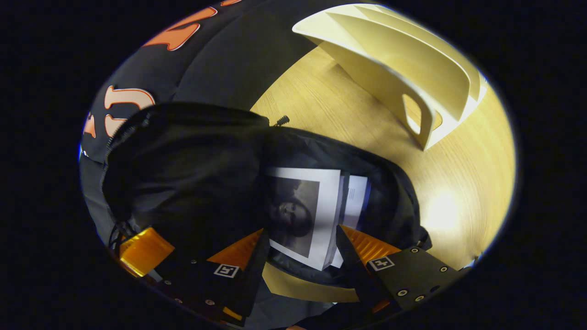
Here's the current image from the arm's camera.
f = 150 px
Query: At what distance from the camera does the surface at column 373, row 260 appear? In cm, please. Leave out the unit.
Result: 6.1
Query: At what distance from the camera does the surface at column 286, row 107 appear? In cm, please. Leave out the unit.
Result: 36.7
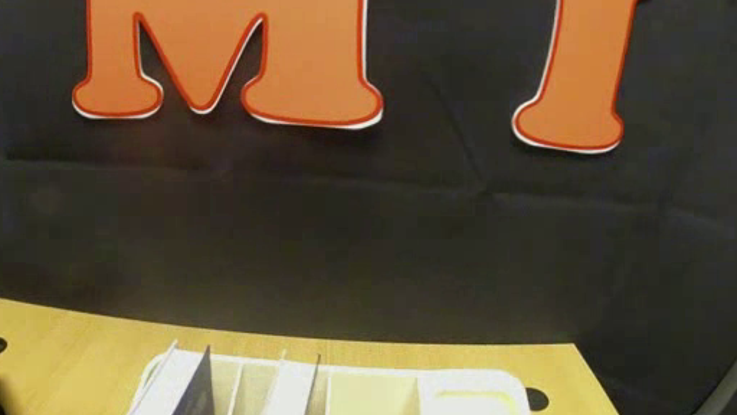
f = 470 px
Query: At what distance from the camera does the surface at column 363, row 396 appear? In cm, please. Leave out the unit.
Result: 38.8
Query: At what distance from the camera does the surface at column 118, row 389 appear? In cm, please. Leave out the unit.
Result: 49.9
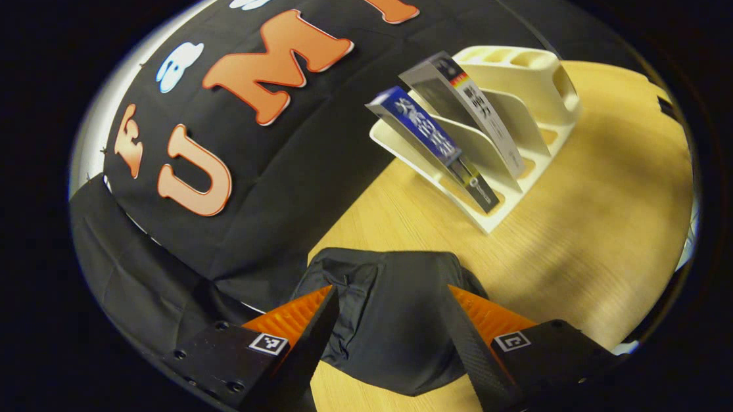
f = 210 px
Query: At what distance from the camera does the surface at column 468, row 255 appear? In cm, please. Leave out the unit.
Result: 31.2
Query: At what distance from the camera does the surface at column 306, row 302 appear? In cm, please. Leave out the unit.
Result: 12.1
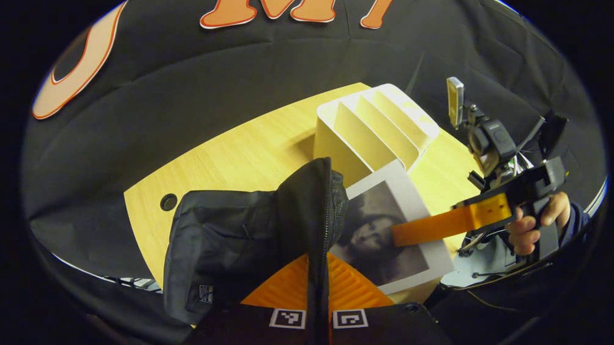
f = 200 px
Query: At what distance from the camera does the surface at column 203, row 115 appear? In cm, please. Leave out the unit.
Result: 48.8
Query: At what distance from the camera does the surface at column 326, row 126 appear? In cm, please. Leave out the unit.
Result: 42.5
